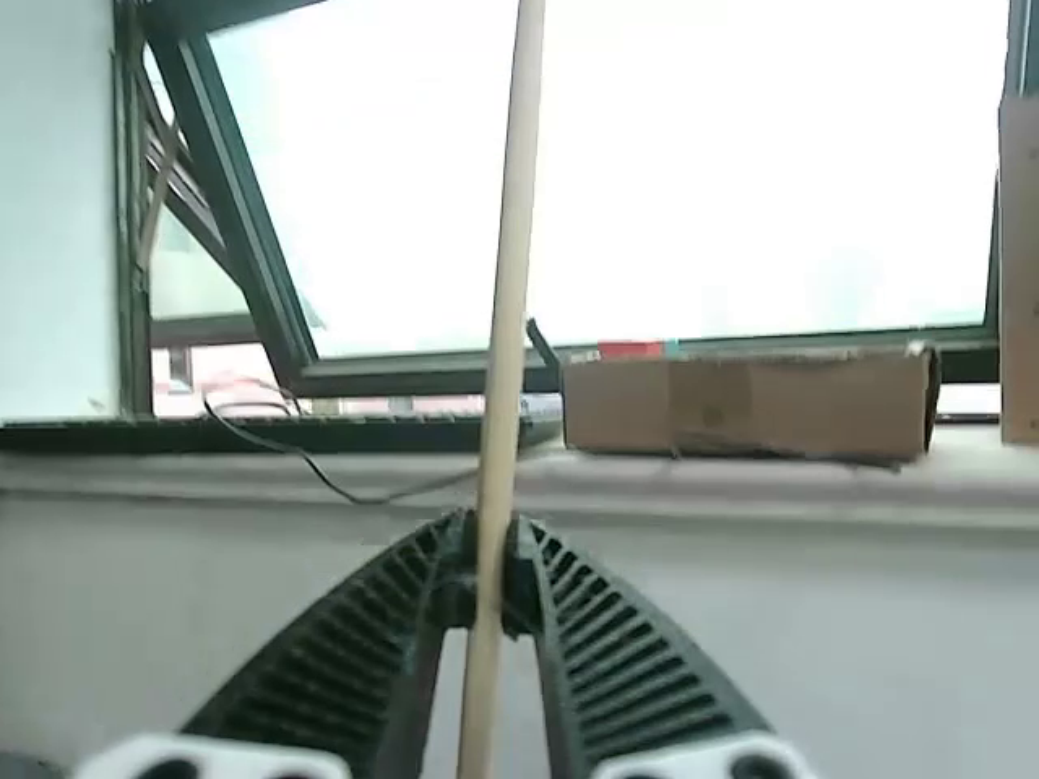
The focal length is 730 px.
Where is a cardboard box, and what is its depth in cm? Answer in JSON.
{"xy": [747, 408], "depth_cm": 37.5}
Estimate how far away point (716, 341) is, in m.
0.793
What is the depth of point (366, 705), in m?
0.083
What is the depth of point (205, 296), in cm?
109.6
